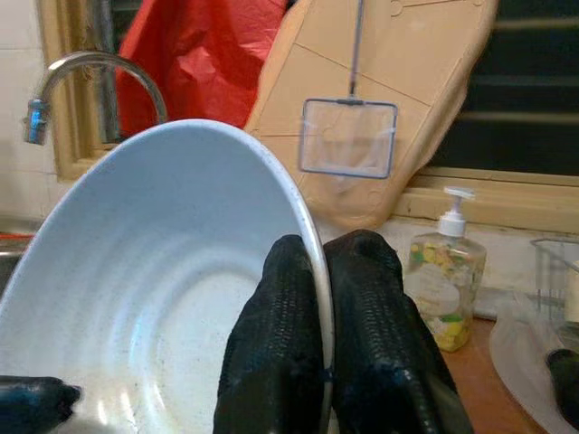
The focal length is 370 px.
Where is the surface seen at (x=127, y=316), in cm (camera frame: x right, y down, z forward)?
(-7.9, 5.1, 17.9)

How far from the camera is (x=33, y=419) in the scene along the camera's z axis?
0.460 ft

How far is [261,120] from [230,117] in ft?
0.278

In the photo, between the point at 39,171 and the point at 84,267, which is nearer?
the point at 84,267

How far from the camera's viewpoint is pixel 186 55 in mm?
634

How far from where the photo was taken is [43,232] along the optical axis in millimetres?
169

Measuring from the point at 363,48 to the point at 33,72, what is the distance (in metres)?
0.620

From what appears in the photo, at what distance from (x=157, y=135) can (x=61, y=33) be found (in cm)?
70.4

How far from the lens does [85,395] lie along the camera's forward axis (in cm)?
16.5

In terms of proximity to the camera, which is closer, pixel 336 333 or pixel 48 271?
pixel 336 333

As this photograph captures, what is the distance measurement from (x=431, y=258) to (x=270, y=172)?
36.4 cm

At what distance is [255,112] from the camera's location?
570mm

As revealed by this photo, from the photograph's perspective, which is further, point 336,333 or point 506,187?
point 506,187

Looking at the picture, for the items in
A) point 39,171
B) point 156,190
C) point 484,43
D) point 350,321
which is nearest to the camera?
point 350,321

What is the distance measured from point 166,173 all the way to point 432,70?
460 millimetres

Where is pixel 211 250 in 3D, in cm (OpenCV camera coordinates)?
(-3.5, 1.8, 16.6)

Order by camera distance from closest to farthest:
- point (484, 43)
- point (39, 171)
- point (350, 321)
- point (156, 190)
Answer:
1. point (350, 321)
2. point (156, 190)
3. point (484, 43)
4. point (39, 171)

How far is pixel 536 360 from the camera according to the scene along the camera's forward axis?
37.5 centimetres

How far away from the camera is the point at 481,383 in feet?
1.200

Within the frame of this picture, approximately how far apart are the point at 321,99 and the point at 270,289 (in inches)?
18.28

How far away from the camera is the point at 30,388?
14.1 centimetres

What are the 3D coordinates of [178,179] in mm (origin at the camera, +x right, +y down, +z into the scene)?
(-47, -14, 156)

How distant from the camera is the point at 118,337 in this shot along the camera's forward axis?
177mm
